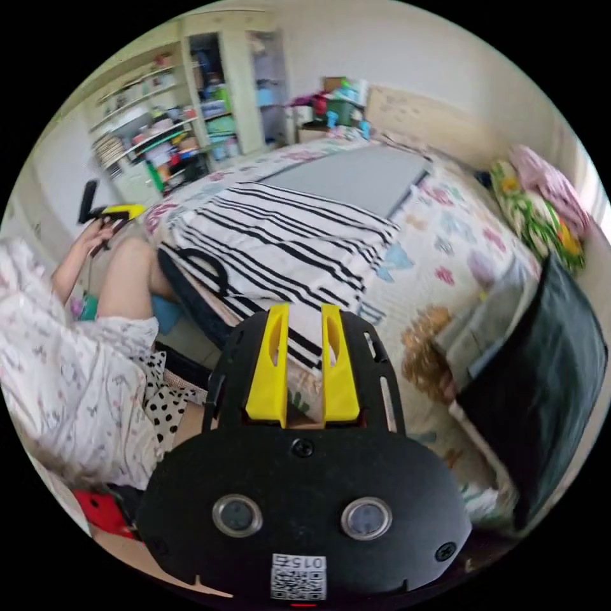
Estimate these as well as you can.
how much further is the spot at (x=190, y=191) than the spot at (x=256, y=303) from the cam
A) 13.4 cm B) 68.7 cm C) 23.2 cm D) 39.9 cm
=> D) 39.9 cm
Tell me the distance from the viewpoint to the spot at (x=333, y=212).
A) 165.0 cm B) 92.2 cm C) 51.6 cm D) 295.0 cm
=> C) 51.6 cm
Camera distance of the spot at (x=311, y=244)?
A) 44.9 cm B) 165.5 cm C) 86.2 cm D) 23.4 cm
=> A) 44.9 cm
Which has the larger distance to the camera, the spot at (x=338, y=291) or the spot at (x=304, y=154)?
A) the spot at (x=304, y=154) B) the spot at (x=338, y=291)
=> A) the spot at (x=304, y=154)
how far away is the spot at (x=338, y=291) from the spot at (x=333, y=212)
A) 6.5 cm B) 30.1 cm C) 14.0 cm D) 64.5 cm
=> B) 30.1 cm
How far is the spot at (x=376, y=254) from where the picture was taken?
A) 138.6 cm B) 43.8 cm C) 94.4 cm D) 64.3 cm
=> B) 43.8 cm
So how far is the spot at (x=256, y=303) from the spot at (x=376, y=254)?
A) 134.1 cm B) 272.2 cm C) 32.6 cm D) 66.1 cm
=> C) 32.6 cm
